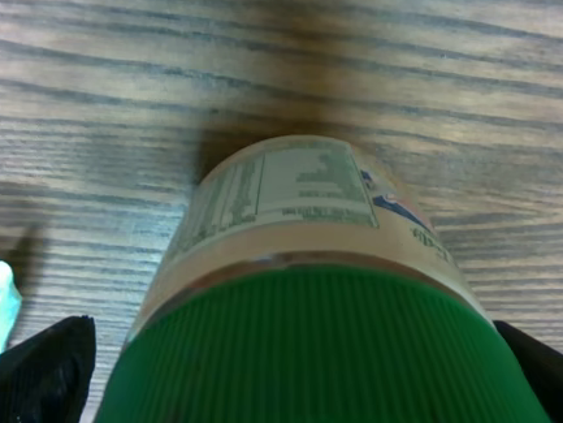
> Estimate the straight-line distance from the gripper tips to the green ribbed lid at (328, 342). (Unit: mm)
From the end effector fingertips to the green ribbed lid at (328, 342) it is 43 mm.
